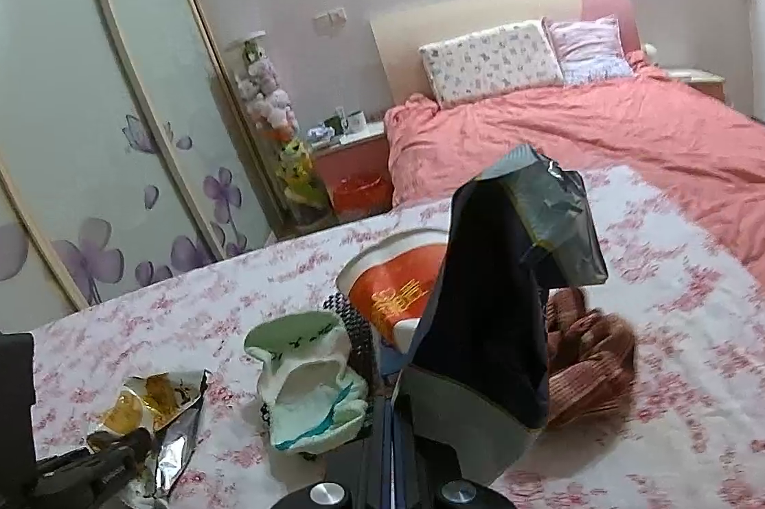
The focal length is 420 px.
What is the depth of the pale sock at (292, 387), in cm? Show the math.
Physical size ≈ 6.2 cm
Edge pixels: (259, 397), (355, 371)
Size in pixels = √((355 - 259)² + (397 - 371)²) = 99 px
Depth = focal length × physical size / size in pixels = 420 × 6.2 / 99 = 26.3 cm
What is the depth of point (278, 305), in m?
0.373
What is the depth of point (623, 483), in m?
0.163
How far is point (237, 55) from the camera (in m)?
1.852
